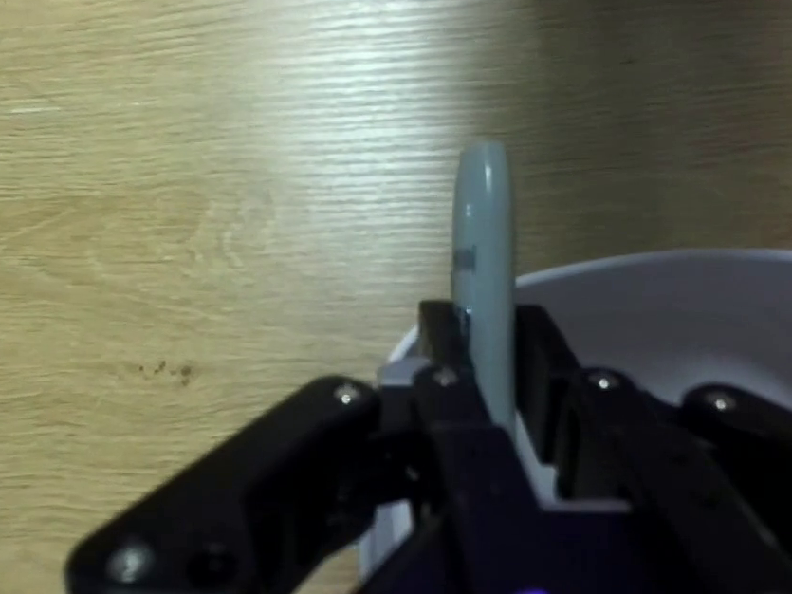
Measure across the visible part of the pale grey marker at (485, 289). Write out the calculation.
Real size ~ 1.5 cm
Opposite edges: (451, 289), (513, 289)
Apparent size = 513 - 451 = 62 px
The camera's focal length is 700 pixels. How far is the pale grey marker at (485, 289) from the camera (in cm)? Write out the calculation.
Depth = focal length * real size / apparent size = 700 * 1.5 / 62 = 16.9 cm
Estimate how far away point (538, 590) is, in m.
0.071
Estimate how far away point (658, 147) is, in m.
0.267
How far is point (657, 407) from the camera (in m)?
0.125
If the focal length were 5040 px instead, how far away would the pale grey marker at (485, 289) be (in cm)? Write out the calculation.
Depth = focal length * real size / apparent size = 5040 * 1.5 / 62 = 121.9 cm
